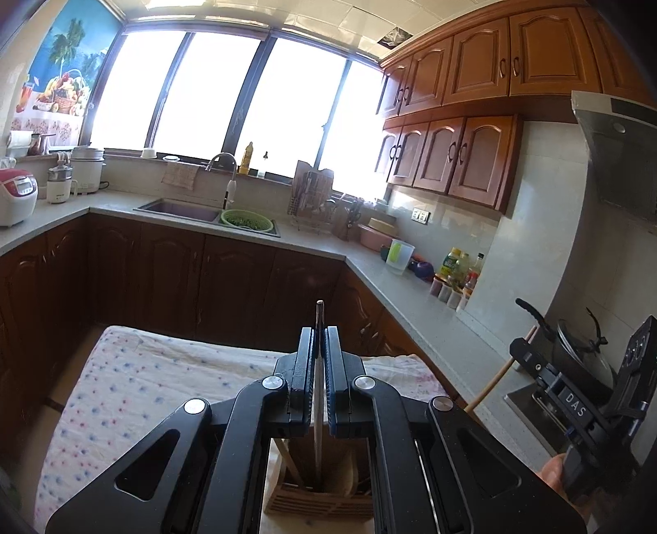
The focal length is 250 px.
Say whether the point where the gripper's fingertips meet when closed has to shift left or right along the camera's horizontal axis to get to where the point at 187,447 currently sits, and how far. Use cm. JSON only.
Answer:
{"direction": "left", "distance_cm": 3.2}

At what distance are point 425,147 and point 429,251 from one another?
0.630 m

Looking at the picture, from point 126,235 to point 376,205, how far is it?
5.584 feet

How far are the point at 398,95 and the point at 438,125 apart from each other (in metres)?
0.421

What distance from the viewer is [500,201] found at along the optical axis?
28.89 inches

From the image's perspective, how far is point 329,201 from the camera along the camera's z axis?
152.2cm

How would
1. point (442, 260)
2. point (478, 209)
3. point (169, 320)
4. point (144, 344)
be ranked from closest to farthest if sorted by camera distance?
point (144, 344)
point (478, 209)
point (169, 320)
point (442, 260)

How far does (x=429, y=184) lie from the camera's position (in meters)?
1.148

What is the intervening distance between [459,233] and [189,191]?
1688 mm

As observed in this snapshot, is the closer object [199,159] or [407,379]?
[407,379]

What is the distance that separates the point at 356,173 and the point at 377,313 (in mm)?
1333

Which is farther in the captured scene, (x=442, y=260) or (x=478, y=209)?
(x=442, y=260)

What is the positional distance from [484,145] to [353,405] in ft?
3.849

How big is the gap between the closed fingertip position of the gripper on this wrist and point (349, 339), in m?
1.031

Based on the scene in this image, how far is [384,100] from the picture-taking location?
4.808 feet

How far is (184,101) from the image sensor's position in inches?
55.30

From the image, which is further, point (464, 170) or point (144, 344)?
point (464, 170)

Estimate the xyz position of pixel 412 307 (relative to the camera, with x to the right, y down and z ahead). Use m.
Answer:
(0.358, 0.138, 0.891)

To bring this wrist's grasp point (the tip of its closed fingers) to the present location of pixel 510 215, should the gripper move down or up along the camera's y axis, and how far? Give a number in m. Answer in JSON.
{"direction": "up", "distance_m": 0.238}

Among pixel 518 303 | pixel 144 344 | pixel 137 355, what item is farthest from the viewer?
pixel 518 303

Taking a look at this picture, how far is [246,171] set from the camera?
61.18 inches

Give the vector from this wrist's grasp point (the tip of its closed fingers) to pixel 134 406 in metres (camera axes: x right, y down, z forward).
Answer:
(-0.287, 0.181, 0.148)

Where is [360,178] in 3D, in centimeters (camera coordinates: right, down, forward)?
(35.6, -73.2, 191.4)

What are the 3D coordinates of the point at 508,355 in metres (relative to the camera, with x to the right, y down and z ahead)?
(0.654, 0.292, 0.639)

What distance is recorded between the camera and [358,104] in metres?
1.707

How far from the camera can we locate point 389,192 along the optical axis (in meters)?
2.009

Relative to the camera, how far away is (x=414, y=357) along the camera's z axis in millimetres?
651
